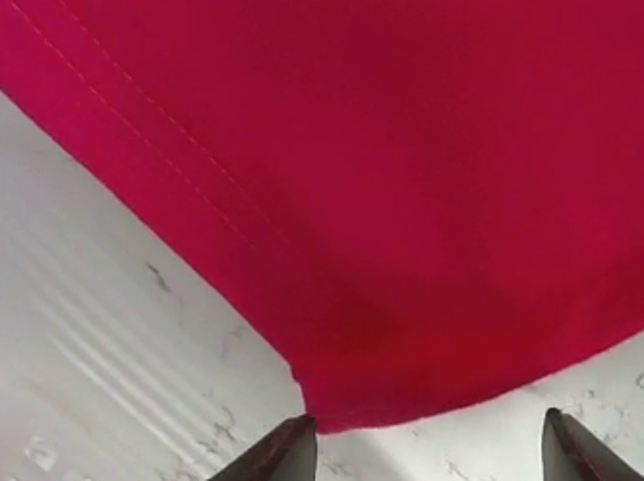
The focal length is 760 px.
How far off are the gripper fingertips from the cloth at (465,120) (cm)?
Approximately 6 cm.
